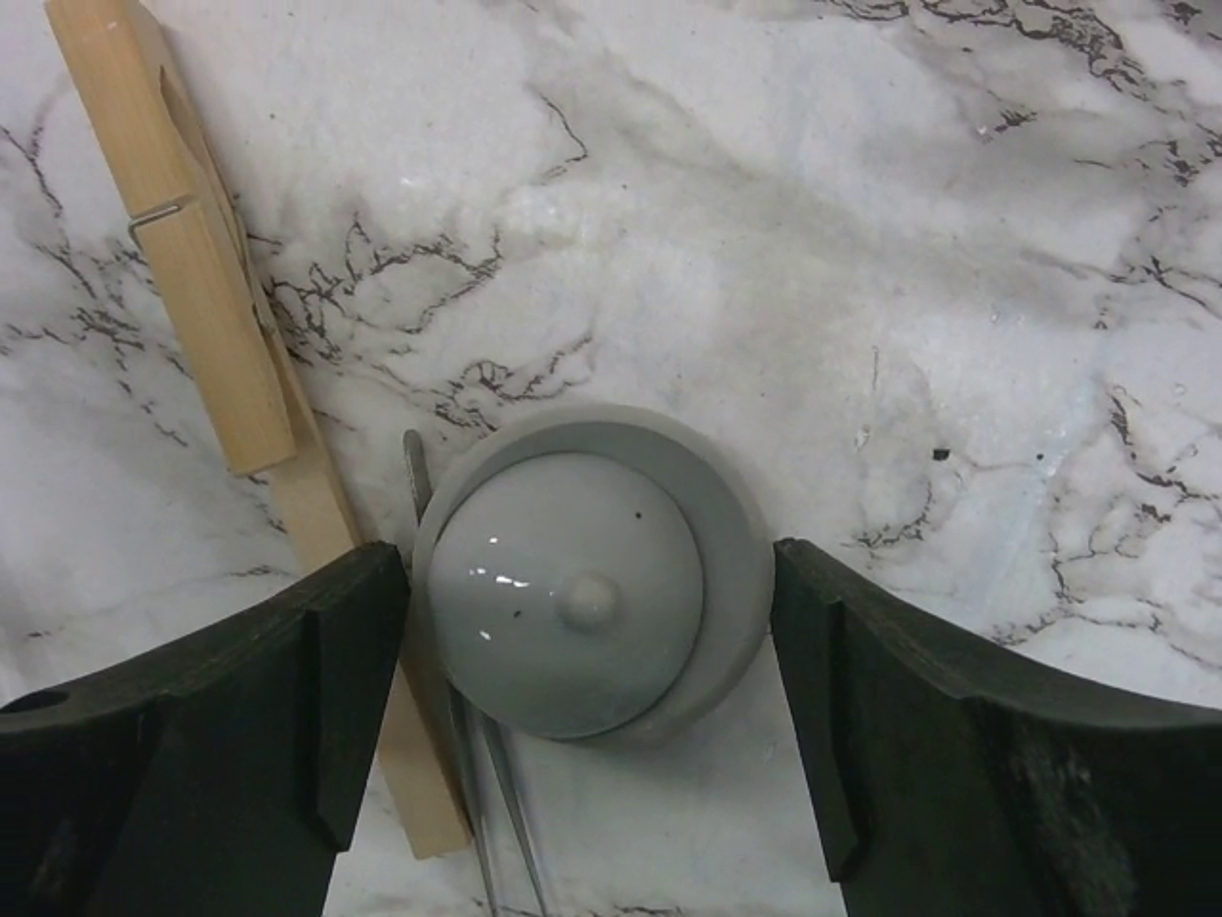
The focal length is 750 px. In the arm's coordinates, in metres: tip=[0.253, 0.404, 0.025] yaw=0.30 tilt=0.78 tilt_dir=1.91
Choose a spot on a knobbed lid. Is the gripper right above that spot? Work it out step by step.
Knobbed lid: pixel (583, 598)
Spot straight below the gripper: (585, 561)
Offset right in the picture ≈ 0.001 m
Offset up in the picture ≈ 0.000 m
Picture right, in the arm's axes = (cos(yaw), sin(yaw)) = (cos(0.30), sin(0.30)) = (0.955, 0.296)
Picture up, in the arm's axes = (-sin(yaw), cos(yaw)) = (-0.296, 0.955)
Move = offset right · picture right + offset up · picture up = 0.001 · (0.955, 0.296) + 0.000 · (-0.296, 0.955) = (0.001, 0.000) m
New position = tip + move = (0.253, 0.404) + (0.001, 0.000) = (0.254, 0.404) m
Length of the move = √(0.001² + 0.000²) = 0.001 m
Lined up (within 0.02 m)? 0.001 < 0.02, so yes
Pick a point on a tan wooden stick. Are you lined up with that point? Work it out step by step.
Tan wooden stick: pixel (182, 287)
Spot straight below the gripper: (585, 561)
Offset right in the picture ≈ -0.071 m
Offset up in the picture ≈ 0.054 m
Picture right, in the arm's axes = (cos(yaw), sin(yaw)) = (cos(0.30), sin(0.30)) = (0.955, 0.296)
Picture up, in the arm's axes = (-sin(yaw), cos(yaw)) = (-0.296, 0.955)
Move = offset right · picture right + offset up · picture up = -0.071 · (0.955, 0.296) + 0.054 · (-0.296, 0.955) = (-0.084, 0.031) m
New position = tip + move = (0.253, 0.404) + (-0.084, 0.031) = (0.169, 0.435) m
Length of the move = √((-0.084)² + 0.031²) = 0.090 m
Lined up (within 0.02 m)? 0.090 ≥ 0.02, so no
